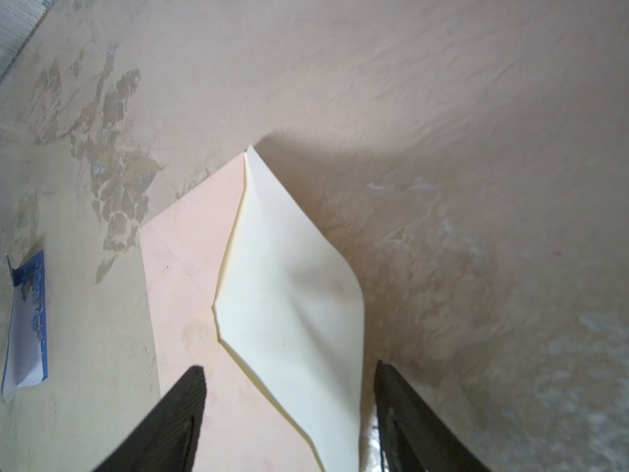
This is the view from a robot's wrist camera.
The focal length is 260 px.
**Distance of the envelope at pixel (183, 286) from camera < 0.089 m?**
No.

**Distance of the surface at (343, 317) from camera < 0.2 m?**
Yes.

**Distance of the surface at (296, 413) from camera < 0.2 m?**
Yes.

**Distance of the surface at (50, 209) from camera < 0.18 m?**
No.

